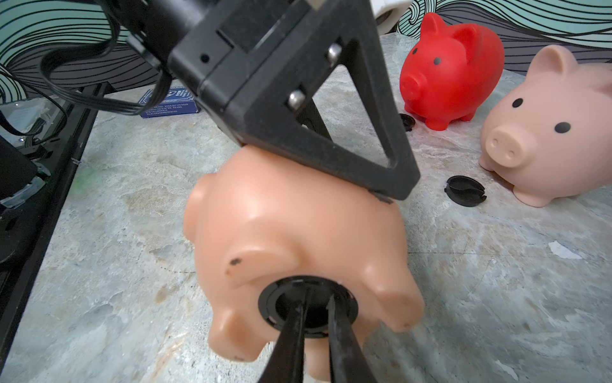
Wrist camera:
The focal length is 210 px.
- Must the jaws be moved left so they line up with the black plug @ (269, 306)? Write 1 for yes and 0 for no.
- 1
